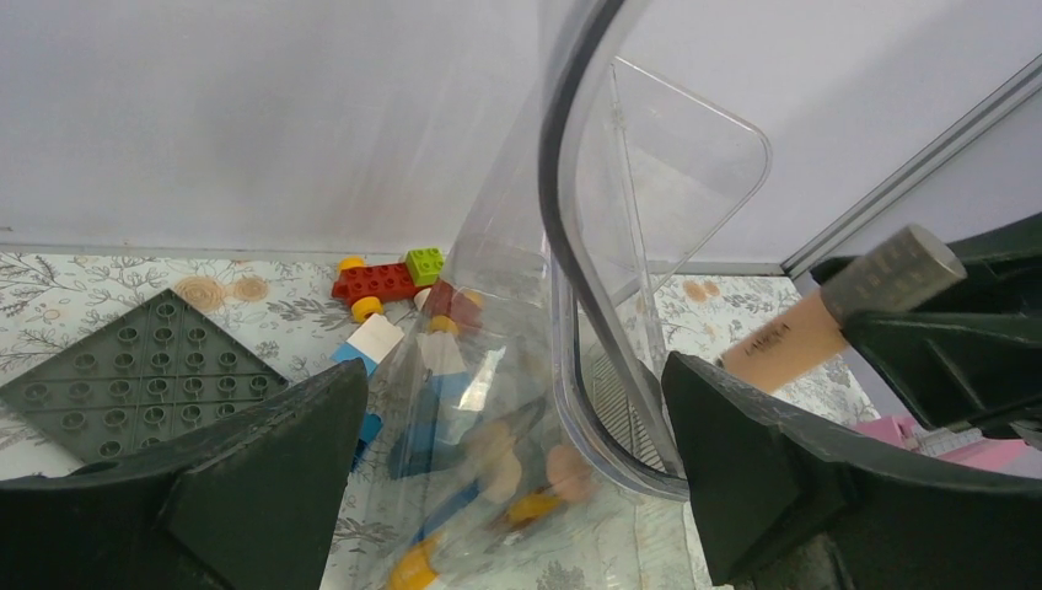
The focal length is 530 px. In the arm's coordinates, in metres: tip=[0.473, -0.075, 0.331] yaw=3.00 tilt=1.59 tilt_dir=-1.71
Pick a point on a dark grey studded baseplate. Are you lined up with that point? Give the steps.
Dark grey studded baseplate: at (157, 375)
Going straight down, the gripper lands: below the image
Offset right in the image ≈ -0.164 m
Offset up in the image ≈ 0.131 m
Image right, in the arm's axes = (cos(yaw), sin(yaw)) = (cos(3.00), sin(3.00)) = (-0.990, 0.141)
Image up, in the arm's axes = (-sin(yaw), cos(yaw)) = (-0.141, -0.990)
Move = offset right × image right + offset up × image up = -0.164 × (-0.990, 0.141) + 0.131 × (-0.141, -0.990) = (0.144, -0.153) m
New position = tip + move = (0.473, -0.075) + (0.144, -0.153) = (0.617, -0.228) m
Distance to move = √(0.144² + (-0.153)²) = 0.210 m
Lined up (within 0.02 m)? 0.210 ≥ 0.02, so no
